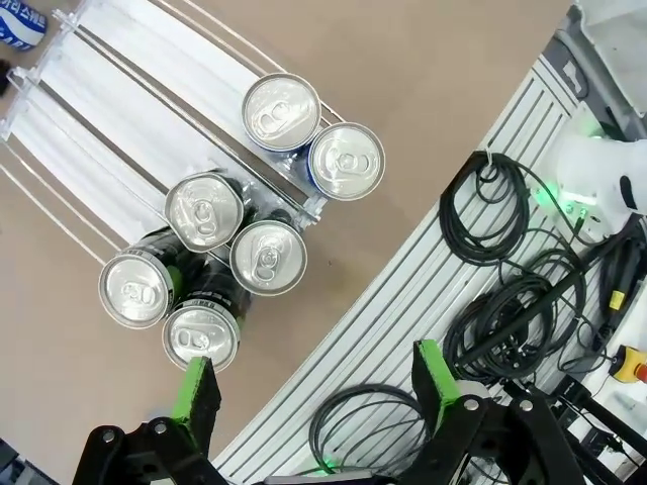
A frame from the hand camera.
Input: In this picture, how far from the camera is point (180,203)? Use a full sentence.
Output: In camera coordinates, point (180,203) has a depth of 8.8 in.
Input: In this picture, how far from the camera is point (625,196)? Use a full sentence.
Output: In camera coordinates, point (625,196) has a depth of 16.4 in.
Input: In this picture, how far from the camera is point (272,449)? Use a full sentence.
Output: In camera coordinates, point (272,449) has a depth of 23.5 in.
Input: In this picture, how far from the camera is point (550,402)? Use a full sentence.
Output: In camera coordinates, point (550,402) has a depth of 24.9 in.
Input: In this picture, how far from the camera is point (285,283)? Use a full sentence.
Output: In camera coordinates, point (285,283) has a depth of 9.6 in.
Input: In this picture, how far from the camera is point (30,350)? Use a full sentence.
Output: In camera coordinates, point (30,350) has a depth of 14.4 in.
